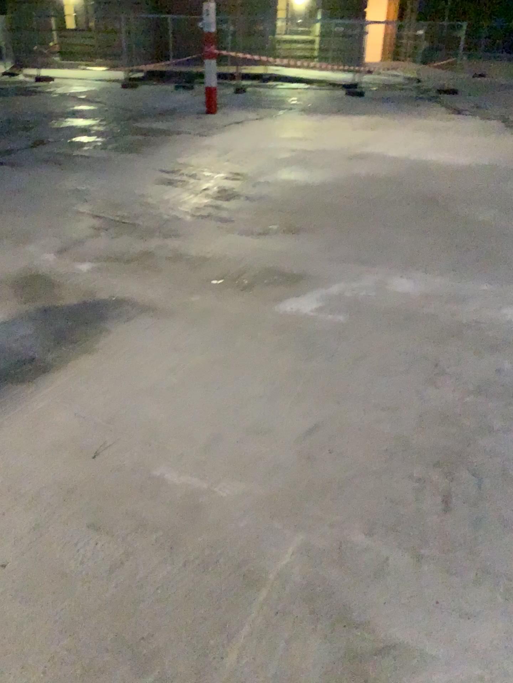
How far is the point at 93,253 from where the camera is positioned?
404cm

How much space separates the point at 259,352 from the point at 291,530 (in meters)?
1.20

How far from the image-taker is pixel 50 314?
318cm

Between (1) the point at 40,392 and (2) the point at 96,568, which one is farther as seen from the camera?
(1) the point at 40,392

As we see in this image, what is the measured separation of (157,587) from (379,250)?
328 cm

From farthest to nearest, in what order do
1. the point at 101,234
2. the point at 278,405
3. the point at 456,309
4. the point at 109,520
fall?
the point at 101,234
the point at 456,309
the point at 278,405
the point at 109,520

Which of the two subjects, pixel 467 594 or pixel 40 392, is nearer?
pixel 467 594

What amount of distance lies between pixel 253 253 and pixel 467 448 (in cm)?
236

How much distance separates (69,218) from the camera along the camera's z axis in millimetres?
4605

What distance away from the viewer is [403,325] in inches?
127

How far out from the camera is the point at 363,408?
2.44 m

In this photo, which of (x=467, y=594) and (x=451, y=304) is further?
(x=451, y=304)

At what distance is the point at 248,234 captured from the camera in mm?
4484

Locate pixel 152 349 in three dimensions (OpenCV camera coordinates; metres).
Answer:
(-0.52, 0.08, 2.85)

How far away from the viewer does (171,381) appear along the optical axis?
101 inches

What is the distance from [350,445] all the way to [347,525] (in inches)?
16.9

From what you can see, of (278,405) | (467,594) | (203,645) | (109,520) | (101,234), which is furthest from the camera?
(101,234)

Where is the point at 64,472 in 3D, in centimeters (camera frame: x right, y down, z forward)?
(-68, 49, 201)

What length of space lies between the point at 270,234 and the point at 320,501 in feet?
9.63

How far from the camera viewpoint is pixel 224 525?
5.93 ft

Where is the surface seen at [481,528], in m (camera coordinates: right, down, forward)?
(0.73, 0.63, 1.83)

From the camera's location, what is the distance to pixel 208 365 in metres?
2.72

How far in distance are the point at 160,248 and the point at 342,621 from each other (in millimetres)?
3151
